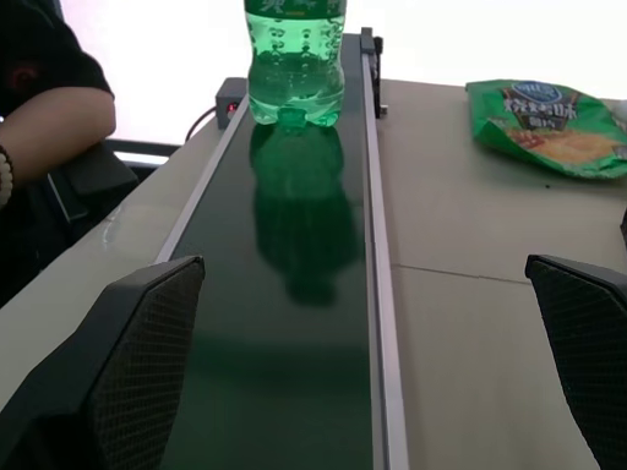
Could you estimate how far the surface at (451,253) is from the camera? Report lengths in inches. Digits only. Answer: 13
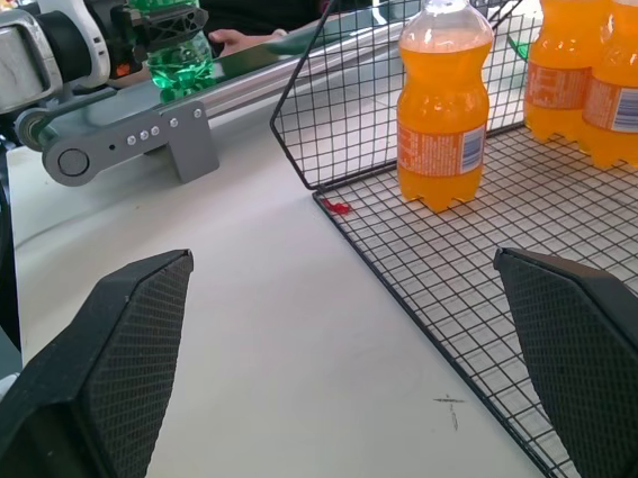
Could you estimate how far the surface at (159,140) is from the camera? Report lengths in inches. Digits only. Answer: 15
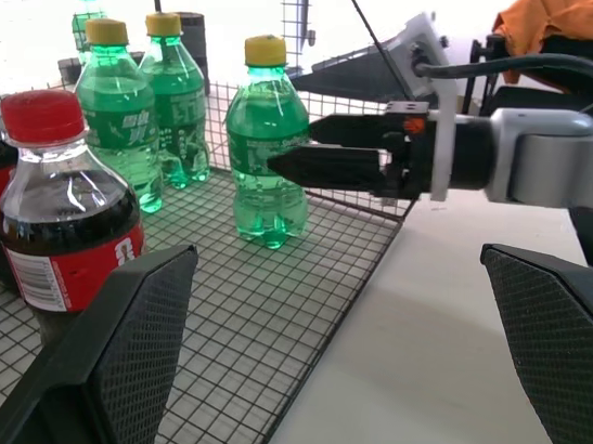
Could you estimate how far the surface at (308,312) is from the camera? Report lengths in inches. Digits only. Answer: 12
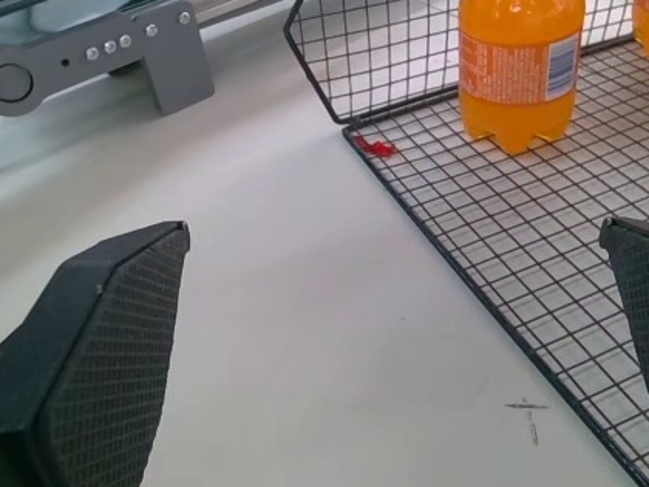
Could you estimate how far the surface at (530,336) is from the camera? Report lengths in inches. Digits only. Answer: 9
